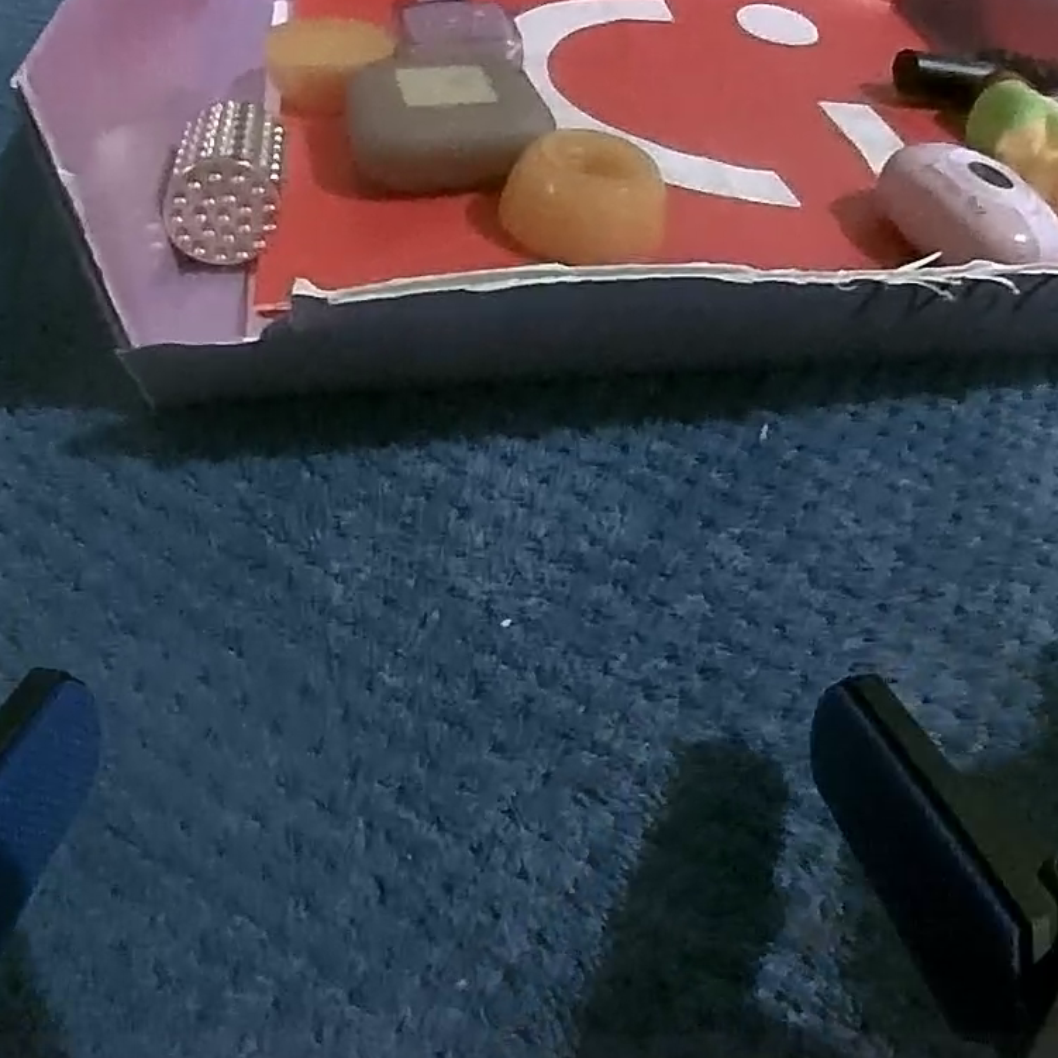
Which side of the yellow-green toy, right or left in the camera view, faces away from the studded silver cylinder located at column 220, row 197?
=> right
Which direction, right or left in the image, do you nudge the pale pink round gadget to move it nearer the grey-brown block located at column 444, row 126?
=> left
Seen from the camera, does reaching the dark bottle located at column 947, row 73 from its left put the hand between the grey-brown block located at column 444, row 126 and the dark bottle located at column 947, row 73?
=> yes
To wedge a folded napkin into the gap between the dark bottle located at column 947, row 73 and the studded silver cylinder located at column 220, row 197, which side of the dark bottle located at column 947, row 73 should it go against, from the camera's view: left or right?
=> left
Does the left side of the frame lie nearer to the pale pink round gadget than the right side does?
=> no
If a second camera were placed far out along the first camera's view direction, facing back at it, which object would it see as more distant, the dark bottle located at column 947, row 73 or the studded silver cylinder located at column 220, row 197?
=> the studded silver cylinder
